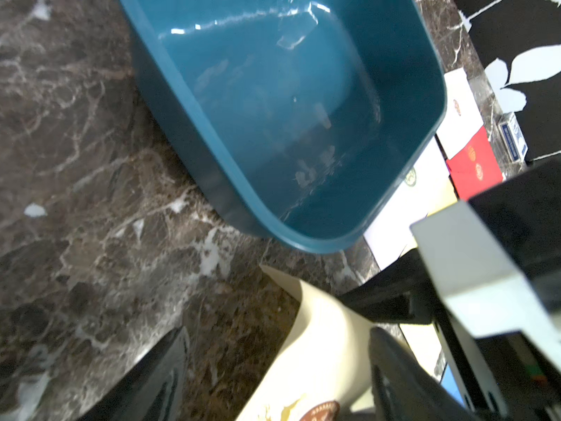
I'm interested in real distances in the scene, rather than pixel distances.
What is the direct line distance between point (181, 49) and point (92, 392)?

Point (181, 49) and point (92, 392) are 18.0 centimeters apart.

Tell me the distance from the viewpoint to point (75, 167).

The depth of point (75, 167) is 11.1 centimeters.

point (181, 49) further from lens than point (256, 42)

No

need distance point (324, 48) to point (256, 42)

The estimated distance from point (256, 42) to point (324, 48) is 8.0 centimeters.

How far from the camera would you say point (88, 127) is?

Judging by eye, point (88, 127) is 11.6 centimeters from the camera.

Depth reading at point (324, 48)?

Relative to the camera, point (324, 48) sits at a depth of 22.8 centimeters.

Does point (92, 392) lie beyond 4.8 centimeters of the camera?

Yes

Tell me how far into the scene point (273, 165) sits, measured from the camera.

From where the picture was taken, point (273, 165) is about 17.5 centimeters away.

